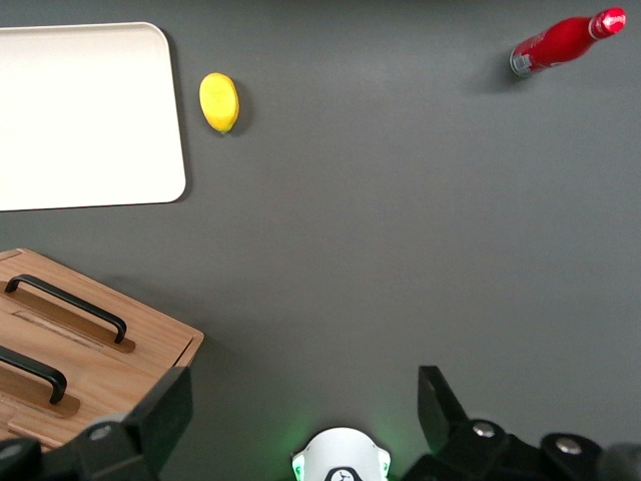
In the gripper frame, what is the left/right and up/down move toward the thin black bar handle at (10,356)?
left by 328 millimetres, then down by 102 millimetres
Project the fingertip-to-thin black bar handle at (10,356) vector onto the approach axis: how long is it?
241 millimetres
